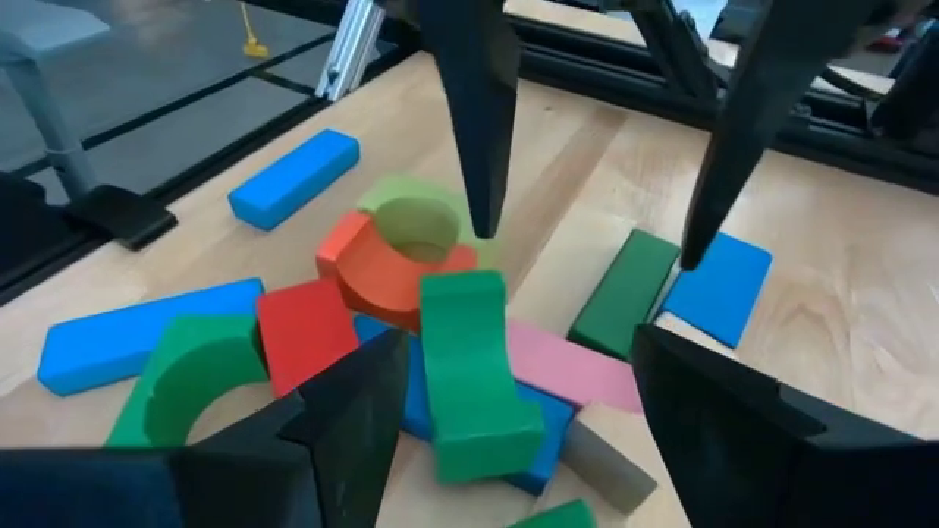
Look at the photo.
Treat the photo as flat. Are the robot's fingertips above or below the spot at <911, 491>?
Above
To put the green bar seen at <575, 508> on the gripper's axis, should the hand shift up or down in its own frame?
Down
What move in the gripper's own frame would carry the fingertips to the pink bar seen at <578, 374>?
Right: 2.7 centimetres, down: 4.2 centimetres, forward: 5.2 centimetres
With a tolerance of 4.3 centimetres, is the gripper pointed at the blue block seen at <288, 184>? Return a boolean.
False
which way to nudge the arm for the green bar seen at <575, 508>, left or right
Right
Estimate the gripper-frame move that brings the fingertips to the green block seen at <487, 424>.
Left: 0.7 centimetres, down: 3.1 centimetres, forward: 1.1 centimetres
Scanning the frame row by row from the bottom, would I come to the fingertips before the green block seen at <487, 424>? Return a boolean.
False
